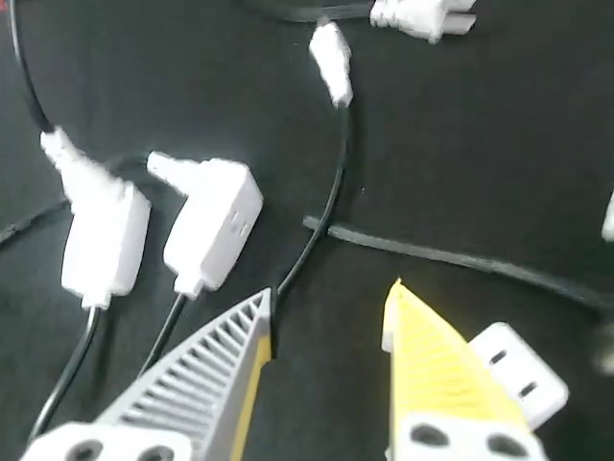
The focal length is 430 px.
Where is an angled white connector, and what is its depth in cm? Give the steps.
Position in the image: (213, 219)
Endpoints: (201, 162), (223, 284)
Apparent span = √((223 − 201)² + (284 − 162)²) = 124 px
Real span ≈ 5.7 cm
Depth = focal length × real span ÷ apparent span = 430 × 5.7 ÷ 124 = 19.8 cm
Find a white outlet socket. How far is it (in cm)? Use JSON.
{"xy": [523, 379], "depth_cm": 14.9}
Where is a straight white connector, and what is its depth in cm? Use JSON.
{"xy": [101, 235], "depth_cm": 19.6}
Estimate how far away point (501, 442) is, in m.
0.07
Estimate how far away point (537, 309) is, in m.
0.17
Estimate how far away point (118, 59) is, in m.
0.30
